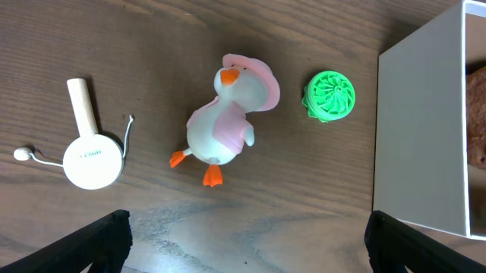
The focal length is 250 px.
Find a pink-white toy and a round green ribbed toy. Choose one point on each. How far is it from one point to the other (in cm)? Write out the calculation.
Pink-white toy: at (220, 130), depth ≈ 20.5 cm
Round green ribbed toy: at (328, 101), depth ≈ 25.1 cm
Difference across the image ≈ 11.0 cm
Depth difference = 25.1 − 20.5 = 4.6 cm
Total distance = √(difference across the image² + depth difference²) = √(11.0² + 4.6²) = 11.9 cm
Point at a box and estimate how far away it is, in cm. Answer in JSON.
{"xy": [429, 186], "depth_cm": 19.9}
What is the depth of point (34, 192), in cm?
22.1
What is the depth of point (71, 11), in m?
0.249
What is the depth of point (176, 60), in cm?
25.9
